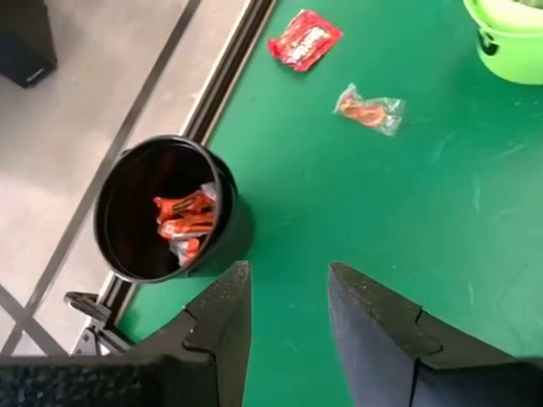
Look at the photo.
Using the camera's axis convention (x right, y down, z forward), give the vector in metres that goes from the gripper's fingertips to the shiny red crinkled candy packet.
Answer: (0.059, -0.240, 0.357)
